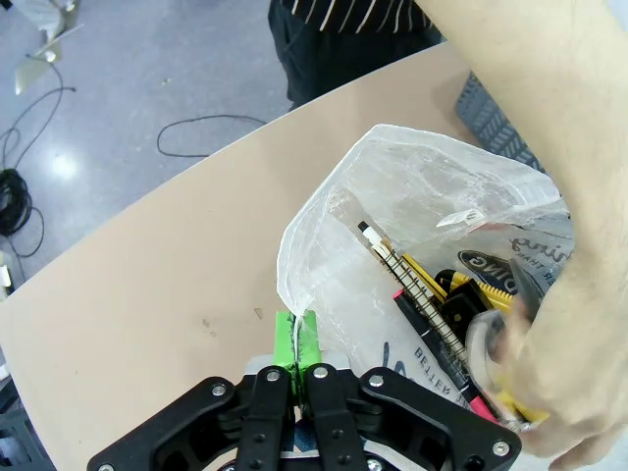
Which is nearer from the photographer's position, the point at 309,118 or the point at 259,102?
the point at 309,118

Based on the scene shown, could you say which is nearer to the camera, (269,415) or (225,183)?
(269,415)

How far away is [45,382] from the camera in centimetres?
34.3

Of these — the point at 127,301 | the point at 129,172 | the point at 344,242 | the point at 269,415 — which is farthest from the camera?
the point at 129,172

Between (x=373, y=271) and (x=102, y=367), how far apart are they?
0.34m

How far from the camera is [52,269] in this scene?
0.38 meters

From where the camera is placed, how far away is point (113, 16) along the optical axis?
1634 mm

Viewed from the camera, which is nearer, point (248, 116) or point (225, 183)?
point (225, 183)

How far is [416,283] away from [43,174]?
1.88m

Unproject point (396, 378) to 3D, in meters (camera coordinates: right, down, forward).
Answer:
(0.025, 0.042, 0.101)

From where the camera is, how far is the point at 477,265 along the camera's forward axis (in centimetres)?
25.4

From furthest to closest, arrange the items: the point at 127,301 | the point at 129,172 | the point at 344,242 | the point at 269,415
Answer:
the point at 129,172, the point at 127,301, the point at 344,242, the point at 269,415

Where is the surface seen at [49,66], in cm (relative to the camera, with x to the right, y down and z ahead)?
(-163.3, -107.8, 156.6)

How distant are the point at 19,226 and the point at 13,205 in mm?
121

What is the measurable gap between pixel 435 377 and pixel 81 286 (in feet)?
1.32

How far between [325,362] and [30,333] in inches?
18.12

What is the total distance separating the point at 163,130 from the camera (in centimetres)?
143.1

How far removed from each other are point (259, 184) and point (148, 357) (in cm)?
23.5

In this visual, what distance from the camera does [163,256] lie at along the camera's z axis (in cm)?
38.2

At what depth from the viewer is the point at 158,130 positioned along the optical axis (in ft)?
4.70

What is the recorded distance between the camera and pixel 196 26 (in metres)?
1.57

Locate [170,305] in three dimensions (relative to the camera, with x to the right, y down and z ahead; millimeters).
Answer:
(-159, 72, 370)

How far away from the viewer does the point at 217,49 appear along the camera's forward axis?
1.53 metres
